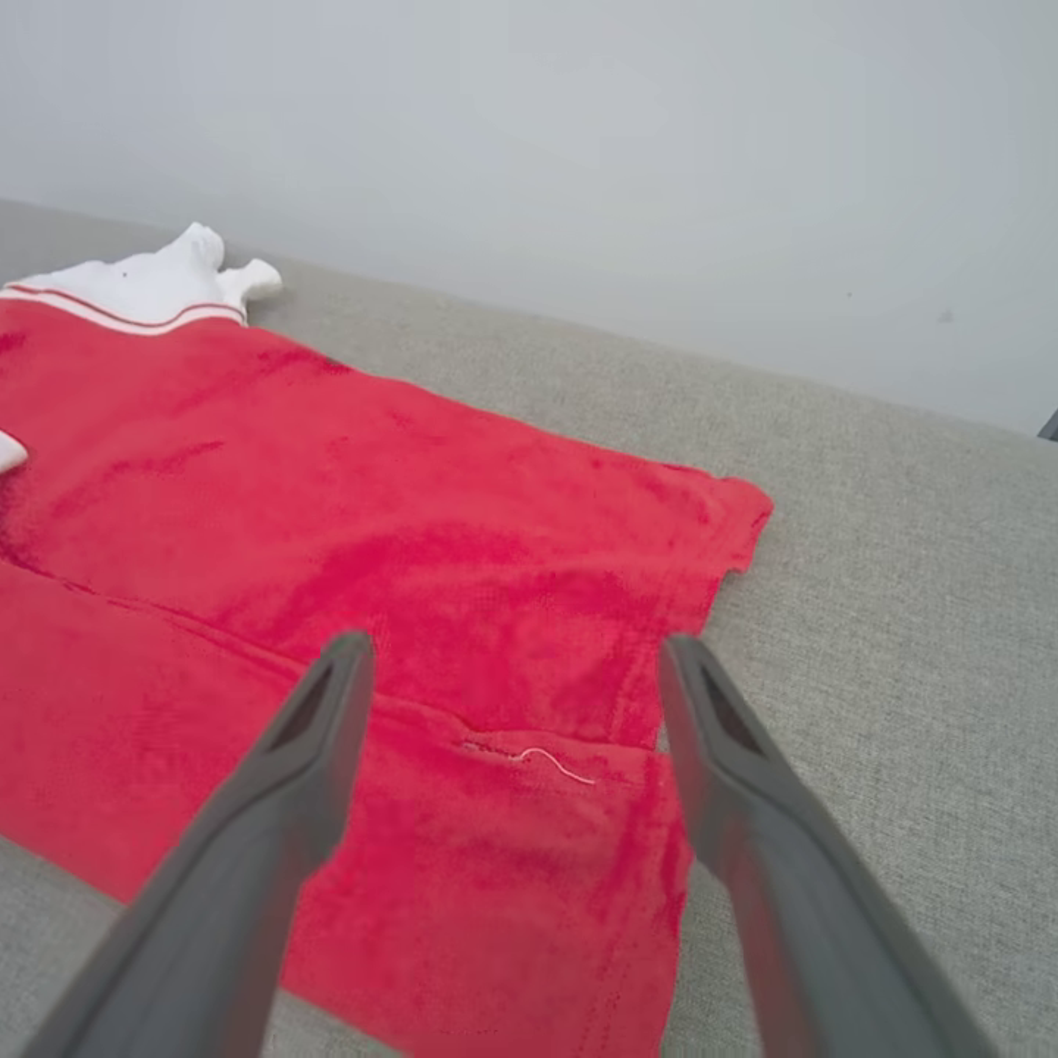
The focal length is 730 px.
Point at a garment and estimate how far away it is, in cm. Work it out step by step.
Pixel: (256, 501)
Opposite edges: (92, 882), (335, 363)
Apparent span = √((335 - 92)² + (882 - 363)²) = 573 px
Real span ≈ 23.6 cm
Distance from the camera = focal length · real span / apparent span = 730 · 23.6 / 573 = 30.1 cm
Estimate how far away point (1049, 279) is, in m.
0.47
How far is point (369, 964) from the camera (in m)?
0.20
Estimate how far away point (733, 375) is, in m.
0.39
